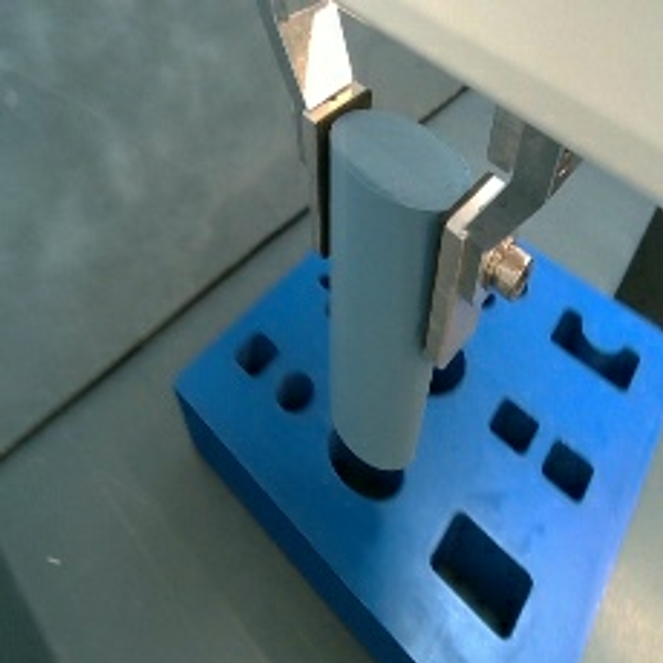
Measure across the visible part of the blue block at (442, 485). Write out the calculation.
Real size ~ 24.5 cm
Edges: (320, 589), (641, 317)
Apparent size = sqrt((641 - 320)**2 + (589 - 317)**2) = 421 px
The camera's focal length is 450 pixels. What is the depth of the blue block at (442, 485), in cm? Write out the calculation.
Distance from the camera = focal length * real size / apparent size = 450 * 24.5 / 421 = 26.2 cm
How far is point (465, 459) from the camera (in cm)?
24.2
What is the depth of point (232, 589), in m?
0.25
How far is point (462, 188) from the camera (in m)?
0.12
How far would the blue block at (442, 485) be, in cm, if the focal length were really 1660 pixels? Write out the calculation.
Distance from the camera = focal length * real size / apparent size = 1660 * 24.5 / 421 = 96.6 cm
